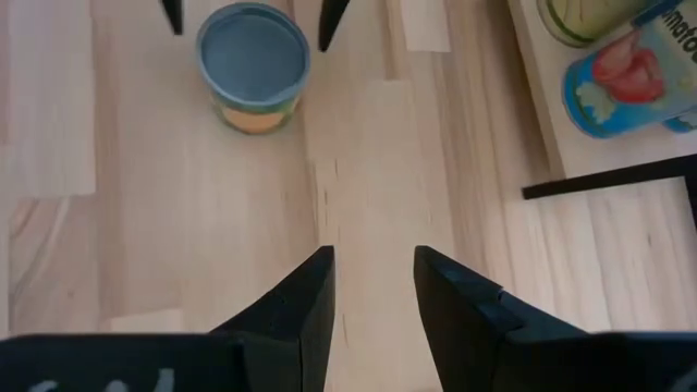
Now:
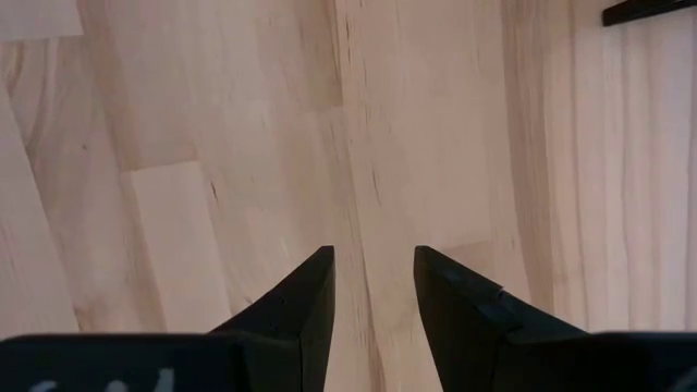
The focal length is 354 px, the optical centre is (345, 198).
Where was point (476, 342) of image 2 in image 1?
on the gripper
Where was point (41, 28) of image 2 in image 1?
[59, 188]
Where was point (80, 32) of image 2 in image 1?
[93, 191]
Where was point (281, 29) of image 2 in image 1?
[270, 195]
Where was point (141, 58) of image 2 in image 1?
[143, 214]
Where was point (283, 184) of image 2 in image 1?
hidden
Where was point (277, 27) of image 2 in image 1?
[267, 194]
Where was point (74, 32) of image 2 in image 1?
[88, 191]
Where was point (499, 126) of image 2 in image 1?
hidden
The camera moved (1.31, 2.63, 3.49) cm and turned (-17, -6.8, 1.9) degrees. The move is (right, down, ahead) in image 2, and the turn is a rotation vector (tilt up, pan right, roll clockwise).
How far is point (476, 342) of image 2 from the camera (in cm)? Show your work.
Match in image 1: it moves with the camera, so can't triangulate
Estimated depth ≈ 6.8 cm
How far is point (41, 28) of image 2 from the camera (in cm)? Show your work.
Match in image 1: (59, 188)
Lens distortion: small
With the camera's turn undone = (59, 188) rotated by (17, 6.8, -1.9) degrees = (109, 93)
Parallax in x = 109 - 41 = 68 px
Pixels from centre = 109 - 345 = -236 px
Depth = (focal length * move right - pixels from centre * move ahead) / parallax = (354 * 1.31 - (-236) * 3.49) / 68 = (463.74 - (-823.64)) / 68 = 1287.38 / 68 = 18.9 cm
